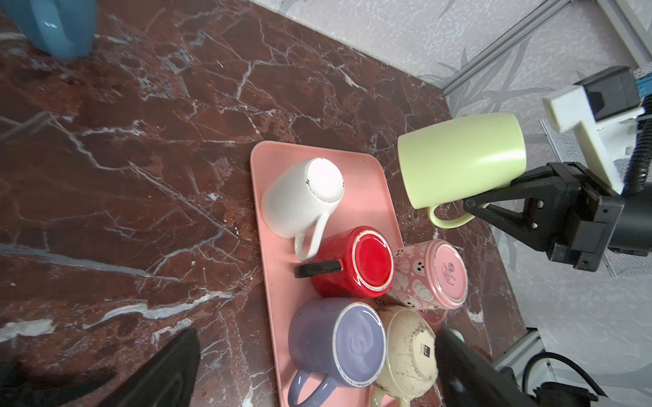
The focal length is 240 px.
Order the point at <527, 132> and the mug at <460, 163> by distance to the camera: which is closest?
the mug at <460, 163>
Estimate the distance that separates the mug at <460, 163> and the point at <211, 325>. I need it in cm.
30cm
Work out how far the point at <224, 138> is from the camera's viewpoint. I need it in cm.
33cm
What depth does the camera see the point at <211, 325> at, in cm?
26cm
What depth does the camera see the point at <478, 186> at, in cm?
25cm
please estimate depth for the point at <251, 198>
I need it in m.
0.33m
